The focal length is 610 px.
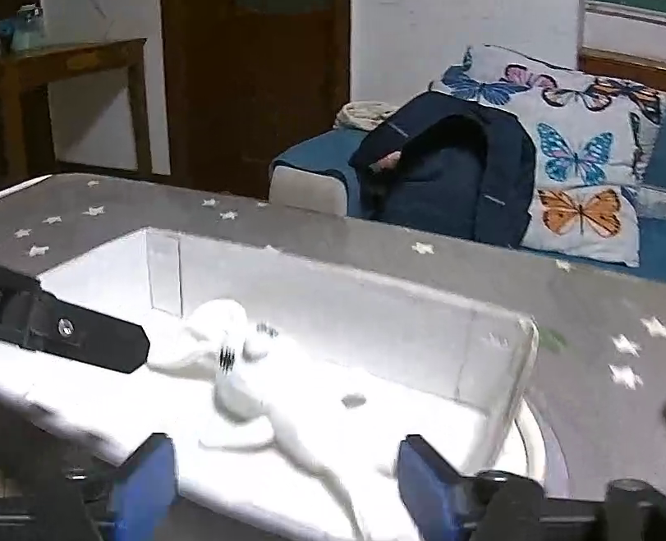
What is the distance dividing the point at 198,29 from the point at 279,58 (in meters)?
0.384

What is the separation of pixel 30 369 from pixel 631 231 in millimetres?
1446

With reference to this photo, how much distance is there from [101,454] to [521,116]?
5.033 feet

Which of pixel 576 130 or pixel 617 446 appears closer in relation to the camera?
pixel 617 446

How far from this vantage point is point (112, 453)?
8.64 inches

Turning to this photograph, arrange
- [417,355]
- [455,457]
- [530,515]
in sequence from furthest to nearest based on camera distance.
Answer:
[417,355] → [455,457] → [530,515]

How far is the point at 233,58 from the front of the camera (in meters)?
2.537

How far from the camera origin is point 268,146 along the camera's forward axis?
2.613 metres

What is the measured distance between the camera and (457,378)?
0.357 meters

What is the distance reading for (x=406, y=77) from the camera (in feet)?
6.731

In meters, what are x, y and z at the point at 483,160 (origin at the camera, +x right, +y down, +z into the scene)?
(0.334, -0.244, 1.312)

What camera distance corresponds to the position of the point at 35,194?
746 millimetres

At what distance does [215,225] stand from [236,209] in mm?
52

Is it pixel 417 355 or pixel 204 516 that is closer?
pixel 204 516

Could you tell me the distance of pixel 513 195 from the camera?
129.0 cm

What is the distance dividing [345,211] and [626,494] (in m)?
1.291

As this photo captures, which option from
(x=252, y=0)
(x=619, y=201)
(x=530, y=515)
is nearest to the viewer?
(x=530, y=515)

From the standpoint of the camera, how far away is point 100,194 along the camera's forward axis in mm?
739

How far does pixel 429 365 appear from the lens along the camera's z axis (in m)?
0.364

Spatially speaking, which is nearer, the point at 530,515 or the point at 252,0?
the point at 530,515

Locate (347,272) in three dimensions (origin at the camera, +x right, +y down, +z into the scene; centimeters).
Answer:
(0.9, 0.1, 37.4)

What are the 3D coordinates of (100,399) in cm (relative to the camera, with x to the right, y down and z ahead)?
(-14.4, 8.0, 35.4)

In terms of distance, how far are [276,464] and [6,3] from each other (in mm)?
3494
